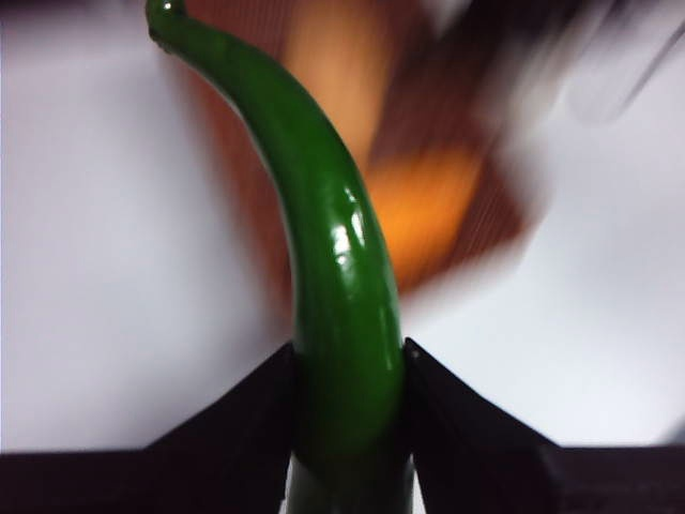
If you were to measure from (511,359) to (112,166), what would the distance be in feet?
1.20

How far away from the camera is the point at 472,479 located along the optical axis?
0.290ft

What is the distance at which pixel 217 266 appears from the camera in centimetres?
38.5

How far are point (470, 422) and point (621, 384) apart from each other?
1.233 ft

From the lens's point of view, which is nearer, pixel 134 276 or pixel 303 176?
pixel 303 176

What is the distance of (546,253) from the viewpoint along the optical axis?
0.45 m

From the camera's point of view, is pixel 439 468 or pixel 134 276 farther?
pixel 134 276

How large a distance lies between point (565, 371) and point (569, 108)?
0.31 meters

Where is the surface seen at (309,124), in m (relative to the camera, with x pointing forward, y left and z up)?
(0.127, 0.011, 0.035)

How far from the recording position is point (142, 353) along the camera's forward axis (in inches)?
13.71

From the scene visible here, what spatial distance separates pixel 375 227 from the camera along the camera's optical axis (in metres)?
0.12

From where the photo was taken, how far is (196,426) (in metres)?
0.10

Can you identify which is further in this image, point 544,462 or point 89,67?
point 89,67

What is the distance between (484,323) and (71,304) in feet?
1.05

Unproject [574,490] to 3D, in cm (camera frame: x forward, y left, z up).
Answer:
(7.4, -3.4, -3.5)

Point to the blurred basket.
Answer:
(471, 119)

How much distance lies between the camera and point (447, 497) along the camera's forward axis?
10.2cm

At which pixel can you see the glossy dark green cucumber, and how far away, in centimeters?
(337, 269), 11.5 centimeters

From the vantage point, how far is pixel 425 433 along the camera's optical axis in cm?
11.4
